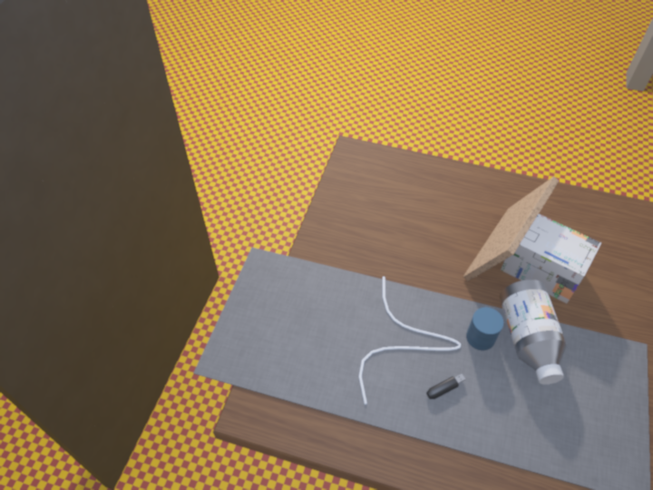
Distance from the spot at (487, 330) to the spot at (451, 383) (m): 0.08
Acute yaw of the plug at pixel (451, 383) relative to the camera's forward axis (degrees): 62
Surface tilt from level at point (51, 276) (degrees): 90
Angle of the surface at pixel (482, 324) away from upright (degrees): 90
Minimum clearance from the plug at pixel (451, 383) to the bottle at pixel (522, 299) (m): 0.07
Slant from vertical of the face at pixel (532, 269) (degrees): 0
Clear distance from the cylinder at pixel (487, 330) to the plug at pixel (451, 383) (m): 0.05
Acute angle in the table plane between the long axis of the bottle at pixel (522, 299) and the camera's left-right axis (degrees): 85
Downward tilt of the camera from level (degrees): 53
